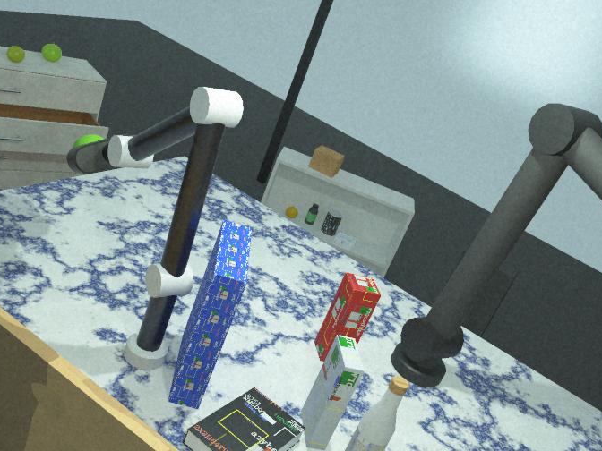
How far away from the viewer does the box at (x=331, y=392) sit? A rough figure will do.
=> About 1.2 m
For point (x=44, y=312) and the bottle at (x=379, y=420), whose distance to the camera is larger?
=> Point (x=44, y=312)
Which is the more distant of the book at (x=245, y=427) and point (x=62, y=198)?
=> Point (x=62, y=198)
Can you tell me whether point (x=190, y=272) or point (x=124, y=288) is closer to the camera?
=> Point (x=190, y=272)
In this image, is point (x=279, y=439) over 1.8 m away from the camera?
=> Nope
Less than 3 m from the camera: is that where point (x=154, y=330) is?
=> Yep
